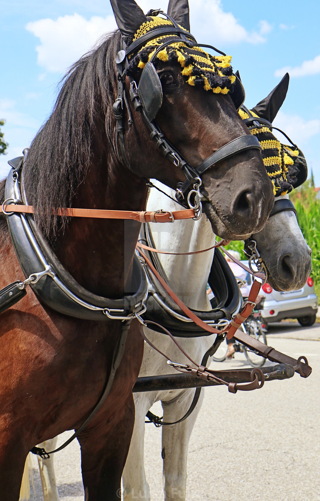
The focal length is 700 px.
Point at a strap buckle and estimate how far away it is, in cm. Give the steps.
Pixel: (36, 277)
Endpoints: (18, 286), (51, 270)
Apparent size = √((51 - 18)² + (286 - 270)²) = 37 px
Physical size ≈ 11.4 cm
Depth = focal length × physical size / apparent size = 700 × 11.4 / 37 = 215.7 cm
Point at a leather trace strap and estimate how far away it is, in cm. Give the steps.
Pixel: (234, 324)
Endpoints: (137, 249), (311, 370)
Apparent size = √((311 - 137)² + (370 - 249)²) = 212 px
Physical size ≈ 85.2 cm
Depth = focal length × physical size / apparent size = 700 × 85.2 / 212 = 281.3 cm
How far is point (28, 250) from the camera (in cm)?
219.2
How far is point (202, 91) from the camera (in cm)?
210.9
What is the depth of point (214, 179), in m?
2.081
